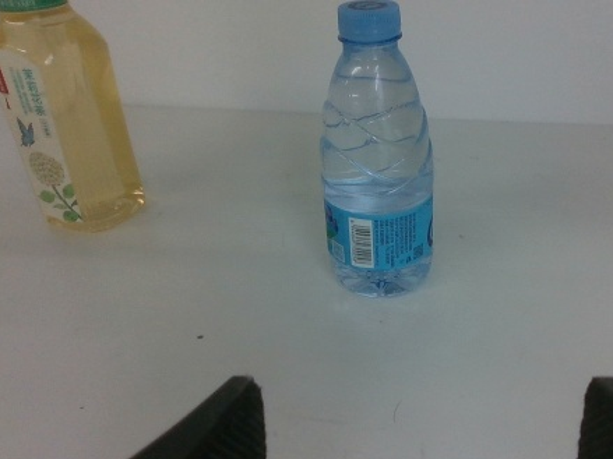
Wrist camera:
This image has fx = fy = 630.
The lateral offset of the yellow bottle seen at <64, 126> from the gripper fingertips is 22.0 cm to the left.
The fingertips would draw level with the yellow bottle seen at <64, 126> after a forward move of 31.6 cm.
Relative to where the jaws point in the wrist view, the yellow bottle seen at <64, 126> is 0.4 cm up.
